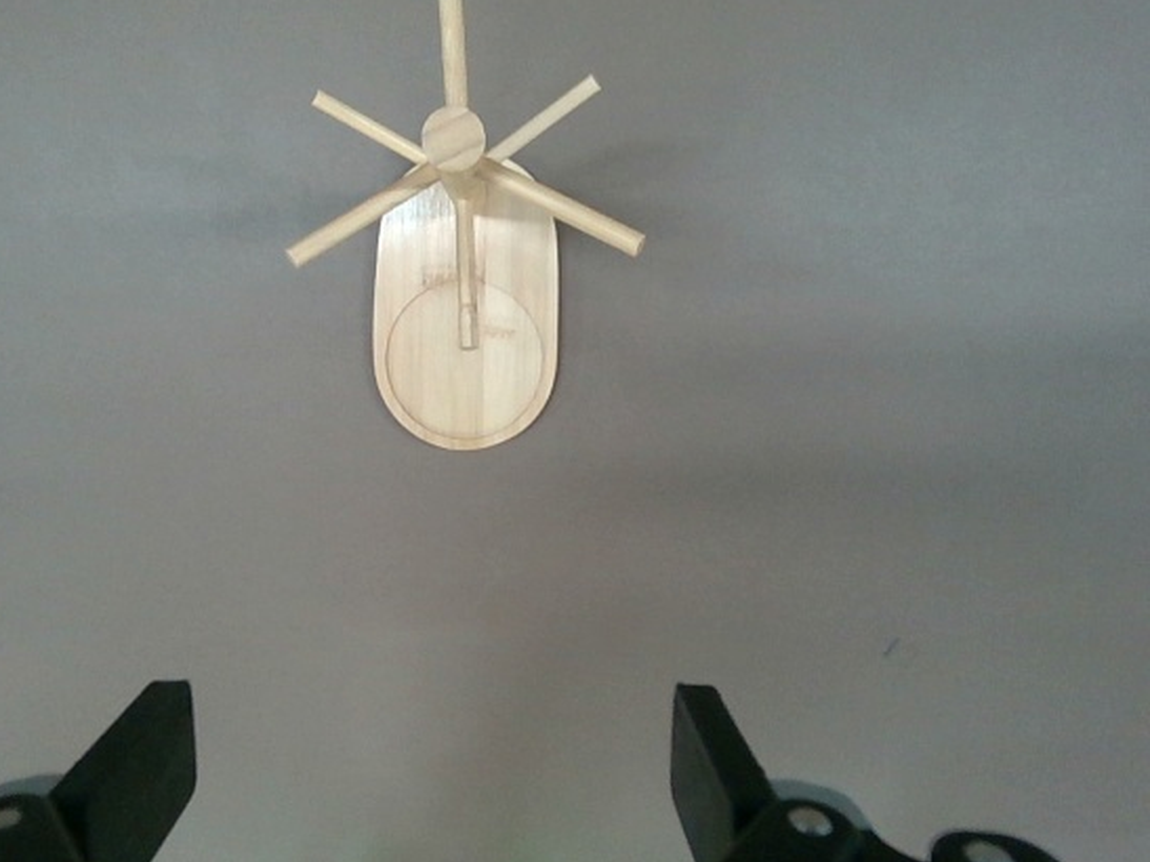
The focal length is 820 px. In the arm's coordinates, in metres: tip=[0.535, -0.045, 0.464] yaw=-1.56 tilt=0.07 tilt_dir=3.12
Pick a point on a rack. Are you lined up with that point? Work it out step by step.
Rack: pixel (459, 270)
Spot straight below the gripper: (471, 411)
Gap right in the picture ≈ -0.006 m
Gap up in the picture ≈ 0.105 m
Picture right, in the arm's axes = (cos(yaw), sin(yaw)) = (cos(-1.56), sin(-1.56)) = (0.011, -1.000)
Picture up, in the arm's axes = (-sin(yaw), cos(yaw)) = (1.000, 0.011)
Move = gap right × picture right + gap up × picture up = -0.006 × (0.011, -1.000) + 0.105 × (1.000, 0.011) = (0.105, 0.007) m
Goal = tip + move = (0.535, -0.045) + (0.105, 0.007) = (0.640, -0.038) m
Length of the move = √(0.105² + 0.007²) = 0.105 m
Lined up (within 0.02 m)? 0.105 ≥ 0.02, so no
